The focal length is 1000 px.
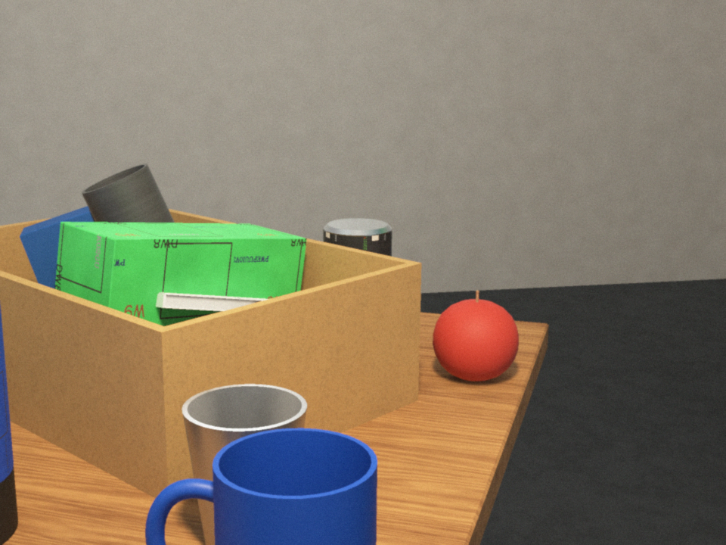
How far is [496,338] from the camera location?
85.9 cm

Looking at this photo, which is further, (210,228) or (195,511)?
(210,228)

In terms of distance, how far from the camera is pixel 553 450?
2.266 m

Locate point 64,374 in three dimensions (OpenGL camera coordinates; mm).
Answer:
(-216, -74, -724)

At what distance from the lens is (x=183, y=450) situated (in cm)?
66.2

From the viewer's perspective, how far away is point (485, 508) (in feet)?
2.251

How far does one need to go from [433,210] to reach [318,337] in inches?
109.57

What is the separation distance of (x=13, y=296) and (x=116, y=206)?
0.171 meters

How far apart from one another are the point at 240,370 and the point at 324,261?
0.215 meters

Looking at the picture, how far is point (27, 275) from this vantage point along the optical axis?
0.968 metres

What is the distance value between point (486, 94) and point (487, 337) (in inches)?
105.58

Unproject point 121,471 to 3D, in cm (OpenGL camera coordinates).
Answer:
(-16.8, -13.9, -69.4)

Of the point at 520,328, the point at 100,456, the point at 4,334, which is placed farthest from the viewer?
the point at 520,328

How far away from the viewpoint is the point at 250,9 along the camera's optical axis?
3204 mm

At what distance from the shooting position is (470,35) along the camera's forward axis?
11.066ft

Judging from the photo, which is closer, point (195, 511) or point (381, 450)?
point (195, 511)

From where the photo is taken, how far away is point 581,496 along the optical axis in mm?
2051

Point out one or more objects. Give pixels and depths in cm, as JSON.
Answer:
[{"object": "box", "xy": [175, 264], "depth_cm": 77.5}]
